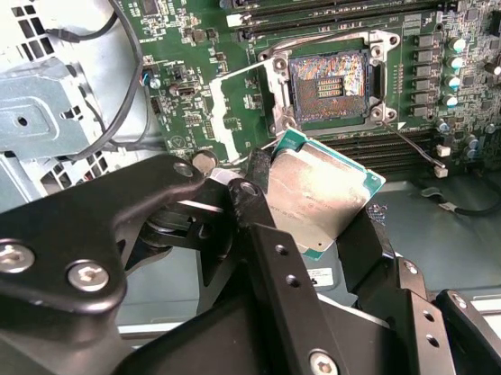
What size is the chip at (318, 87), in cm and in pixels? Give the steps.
Physical span ~ 5.8 cm
Edge pixels: (292, 90), (368, 82)
Span in the image = sqrt((368 - 292)**2 + (90 - 82)**2) = 76 px
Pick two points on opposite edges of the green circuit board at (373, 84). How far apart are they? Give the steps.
Physical span ~ 27.0 cm
Edge pixels: (149, 84), (497, 84)
Span in the image = 497 - 149 = 348 px
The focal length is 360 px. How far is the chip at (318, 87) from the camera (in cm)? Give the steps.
Depth = focal length * physical span / span in the image = 360 * 5.8 / 76 = 27.5 cm
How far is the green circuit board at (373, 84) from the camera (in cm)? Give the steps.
Depth = focal length * physical span / span in the image = 360 * 27.0 / 348 = 27.9 cm
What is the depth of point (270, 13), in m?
0.244
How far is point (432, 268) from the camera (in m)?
0.241
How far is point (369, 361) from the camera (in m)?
0.080
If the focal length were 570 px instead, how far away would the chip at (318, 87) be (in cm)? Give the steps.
Depth = focal length * physical span / span in the image = 570 * 5.8 / 76 = 43.5 cm
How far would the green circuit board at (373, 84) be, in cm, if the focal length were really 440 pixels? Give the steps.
Depth = focal length * physical span / span in the image = 440 * 27.0 / 348 = 34.1 cm
